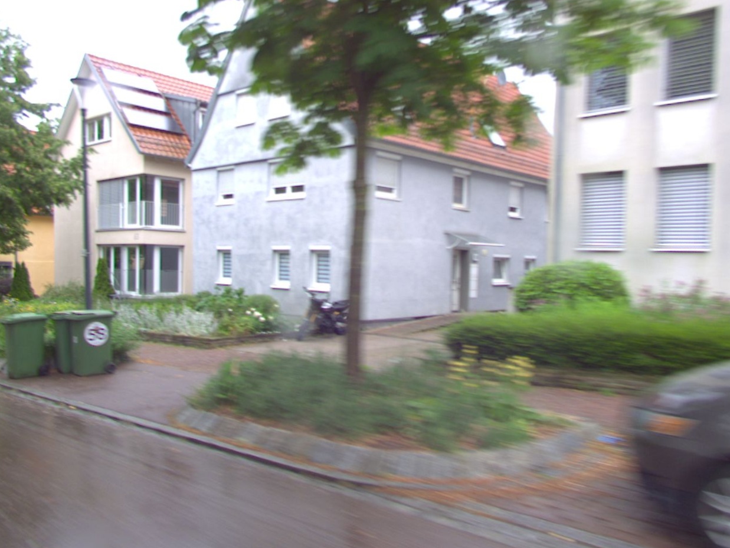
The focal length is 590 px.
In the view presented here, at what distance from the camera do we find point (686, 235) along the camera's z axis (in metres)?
11.3

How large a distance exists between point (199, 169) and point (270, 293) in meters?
5.61

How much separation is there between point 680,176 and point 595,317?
14.5 feet

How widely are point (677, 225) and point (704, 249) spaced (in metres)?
0.73

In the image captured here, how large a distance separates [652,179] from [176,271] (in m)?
23.2

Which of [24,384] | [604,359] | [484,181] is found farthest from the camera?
[484,181]

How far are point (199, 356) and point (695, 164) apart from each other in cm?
1038

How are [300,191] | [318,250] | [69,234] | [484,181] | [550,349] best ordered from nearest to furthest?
1. [550,349]
2. [318,250]
3. [300,191]
4. [484,181]
5. [69,234]

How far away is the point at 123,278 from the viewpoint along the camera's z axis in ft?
80.8

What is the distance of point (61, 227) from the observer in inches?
1107

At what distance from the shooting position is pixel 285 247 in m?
17.8

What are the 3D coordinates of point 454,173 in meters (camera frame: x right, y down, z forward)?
(2.94, -3.19, 19.46)

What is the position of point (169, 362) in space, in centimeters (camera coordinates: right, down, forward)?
(-396, 172, 1177)

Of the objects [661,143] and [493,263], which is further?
[493,263]

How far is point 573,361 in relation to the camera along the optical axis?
320 inches

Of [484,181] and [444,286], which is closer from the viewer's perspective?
[444,286]

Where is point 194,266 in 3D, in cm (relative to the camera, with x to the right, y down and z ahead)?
(-614, -26, 2102)

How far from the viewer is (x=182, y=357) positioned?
40.3ft

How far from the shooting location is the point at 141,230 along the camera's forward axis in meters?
23.6

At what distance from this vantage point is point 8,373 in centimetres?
975

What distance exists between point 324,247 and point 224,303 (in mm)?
3245

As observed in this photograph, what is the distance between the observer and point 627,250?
11794 millimetres
